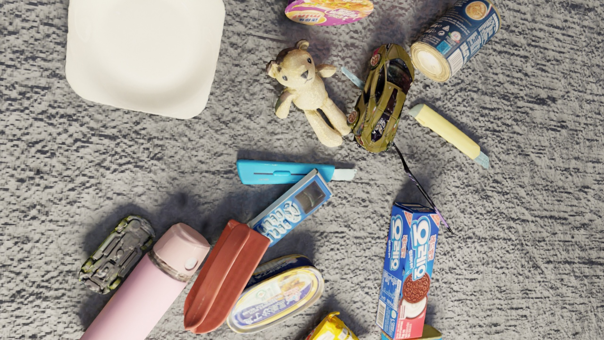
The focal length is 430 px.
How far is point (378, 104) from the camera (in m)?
0.579
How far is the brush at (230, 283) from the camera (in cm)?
54.8
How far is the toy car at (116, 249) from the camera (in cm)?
54.7
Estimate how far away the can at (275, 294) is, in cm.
61.6
